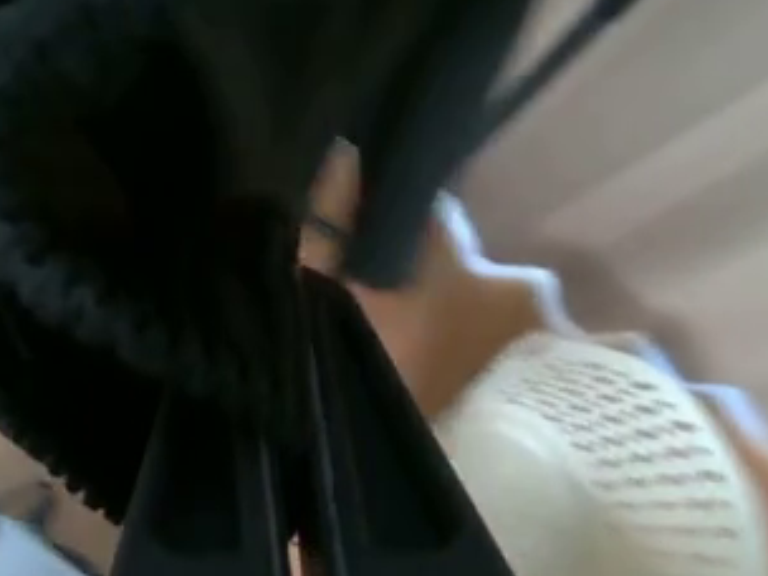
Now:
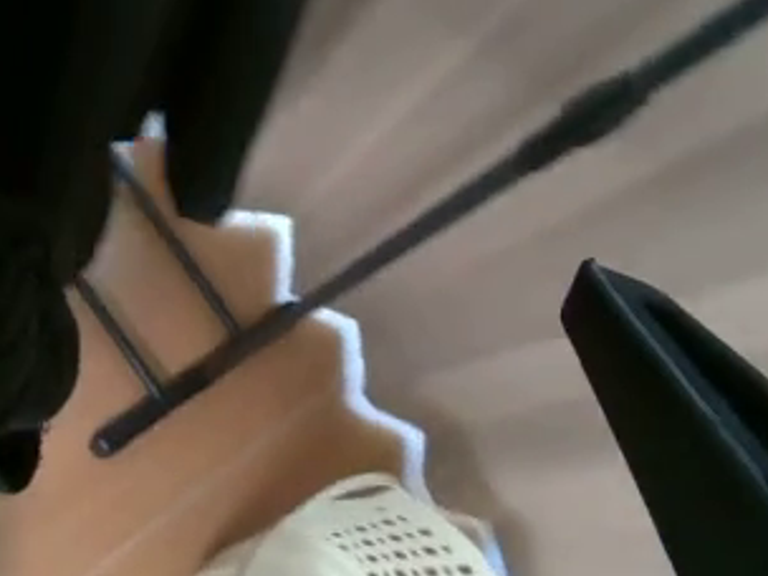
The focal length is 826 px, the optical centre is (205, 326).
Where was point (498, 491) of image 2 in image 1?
[646, 298]
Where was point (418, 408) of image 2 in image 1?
[541, 250]
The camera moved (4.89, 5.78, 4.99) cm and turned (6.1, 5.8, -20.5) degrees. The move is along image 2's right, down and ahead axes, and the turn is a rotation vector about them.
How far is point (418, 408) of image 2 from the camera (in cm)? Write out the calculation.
In image 1: (541, 250)
Lens distortion: small
Without the rotation = (541, 250) rotated by (-6.1, -5.8, 20.5) degrees = (439, 441)
Shift in y = 441 − 408 = 33 px
Pixels from centre = 441 − 326 = 115 px
Depth = (focal length × move down − pixels from centre × move ahead) ÷ shift = (826 × 5.78 − 115 × 4.99) ÷ 33 = (4774.28 − 573.85) ÷ 33 = 4200.43 ÷ 33 = 127.3 cm
